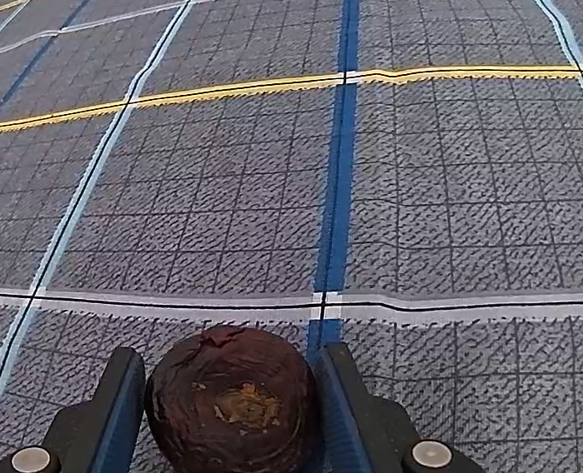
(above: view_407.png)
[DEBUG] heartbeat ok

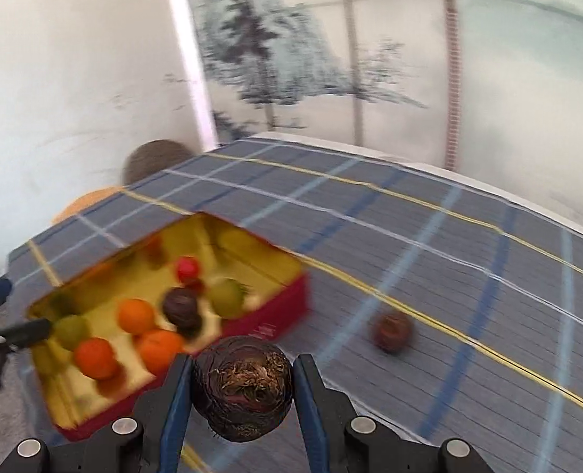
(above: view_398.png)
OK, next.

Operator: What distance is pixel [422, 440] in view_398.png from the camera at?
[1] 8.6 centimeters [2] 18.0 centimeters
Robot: [2]
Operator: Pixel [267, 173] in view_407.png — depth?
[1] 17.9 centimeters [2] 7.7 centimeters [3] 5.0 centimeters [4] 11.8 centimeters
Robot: [1]
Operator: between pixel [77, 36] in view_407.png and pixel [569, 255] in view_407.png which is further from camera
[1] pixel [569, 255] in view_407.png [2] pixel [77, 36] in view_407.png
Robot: [2]
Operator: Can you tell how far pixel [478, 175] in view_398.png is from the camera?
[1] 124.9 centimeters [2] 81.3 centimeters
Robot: [2]
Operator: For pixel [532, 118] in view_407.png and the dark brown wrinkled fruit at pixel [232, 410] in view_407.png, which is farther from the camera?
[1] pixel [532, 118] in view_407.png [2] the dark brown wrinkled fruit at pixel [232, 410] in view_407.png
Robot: [1]
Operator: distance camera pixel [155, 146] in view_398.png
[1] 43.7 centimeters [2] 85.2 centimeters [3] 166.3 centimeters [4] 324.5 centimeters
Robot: [3]
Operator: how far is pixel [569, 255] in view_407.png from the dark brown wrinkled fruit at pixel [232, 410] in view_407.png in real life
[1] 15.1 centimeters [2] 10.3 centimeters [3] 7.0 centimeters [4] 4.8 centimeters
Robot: [2]
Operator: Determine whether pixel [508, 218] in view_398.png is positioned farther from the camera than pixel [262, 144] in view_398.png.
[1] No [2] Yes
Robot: [1]
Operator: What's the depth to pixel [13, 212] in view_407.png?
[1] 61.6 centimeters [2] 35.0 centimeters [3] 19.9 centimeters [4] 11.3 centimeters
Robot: [3]
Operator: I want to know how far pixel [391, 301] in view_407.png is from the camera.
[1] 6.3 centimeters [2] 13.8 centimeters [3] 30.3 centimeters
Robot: [2]
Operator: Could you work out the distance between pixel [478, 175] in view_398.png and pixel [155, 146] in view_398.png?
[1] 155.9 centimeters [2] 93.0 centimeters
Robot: [1]
